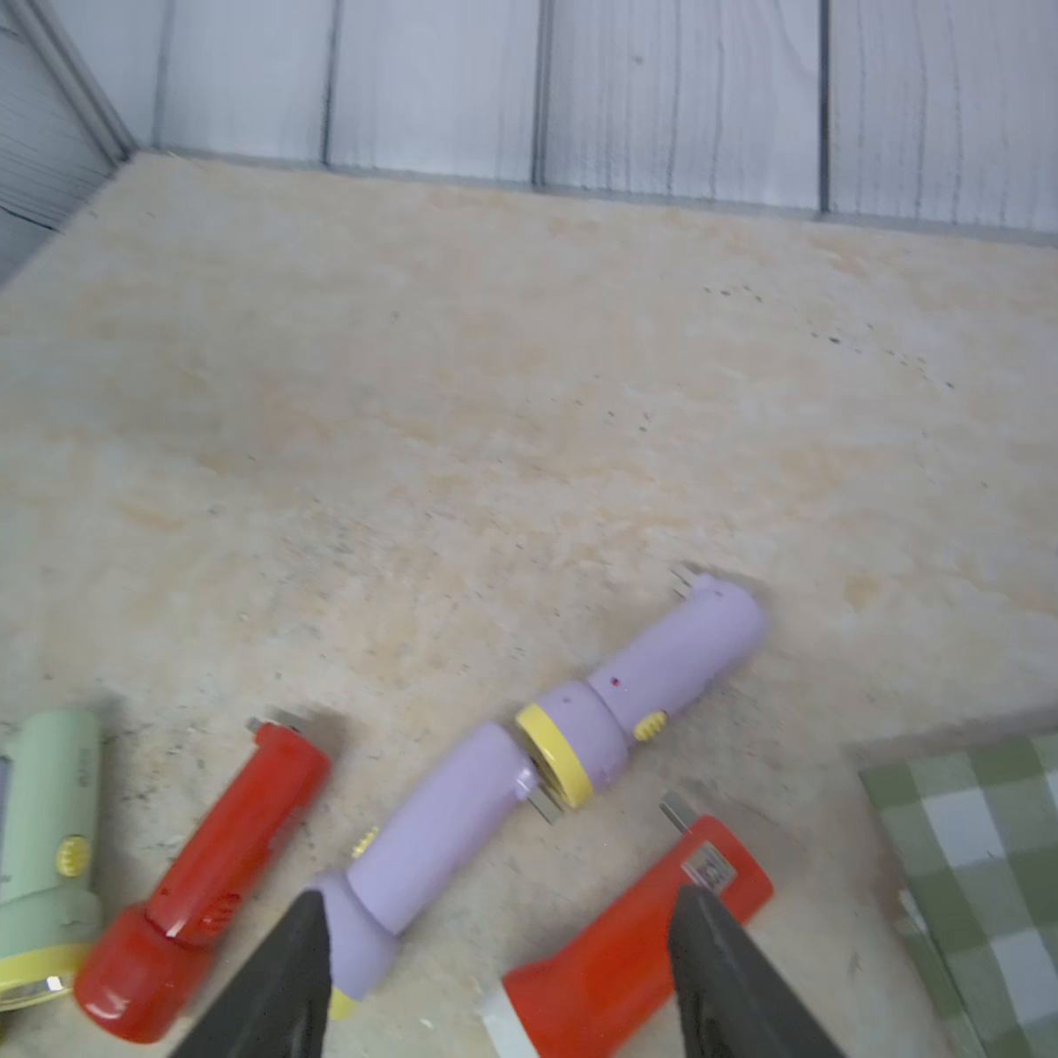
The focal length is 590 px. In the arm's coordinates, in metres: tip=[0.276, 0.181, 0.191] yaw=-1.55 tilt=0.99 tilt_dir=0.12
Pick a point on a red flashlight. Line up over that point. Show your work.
Red flashlight: pixel (150, 960)
Going straight down, the gripper lands at: (573, 918)
Error right in the picture ≈ -0.171 m
Error up in the picture ≈ -0.016 m
Picture right, in the arm's axes = (cos(yaw), sin(yaw)) = (cos(-1.55), sin(-1.55)) = (0.021, -1.000)
Picture up, in the arm's axes = (-sin(yaw), cos(yaw)) = (1.000, 0.021)
Move = error right × picture right + error up × picture up = -0.171 × (0.021, -1.000) + (-0.016) × (1.000, 0.021) = (-0.020, 0.171) m
Goal = tip + move = (0.276, 0.181) + (-0.020, 0.171) = (0.256, 0.352) m
Length of the move = √((-0.020)² + 0.171²) = 0.172 m
Lined up before moving (within 0.02 m)? 0.172 ≥ 0.02, so no
